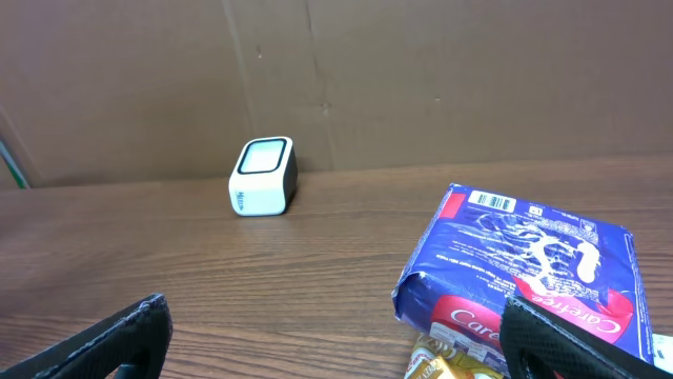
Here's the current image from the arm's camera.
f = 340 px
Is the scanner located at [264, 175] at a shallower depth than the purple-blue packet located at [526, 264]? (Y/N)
N.
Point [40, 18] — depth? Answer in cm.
The depth is 66.4 centimeters.
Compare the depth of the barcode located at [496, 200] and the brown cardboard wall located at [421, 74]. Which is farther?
The brown cardboard wall is more distant.
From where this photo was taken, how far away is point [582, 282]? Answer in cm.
Close to 20.0 centimeters.
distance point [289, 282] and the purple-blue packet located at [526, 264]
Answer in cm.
Somewhere around 25.4 centimeters.
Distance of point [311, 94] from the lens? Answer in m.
About 0.615 meters from the camera.
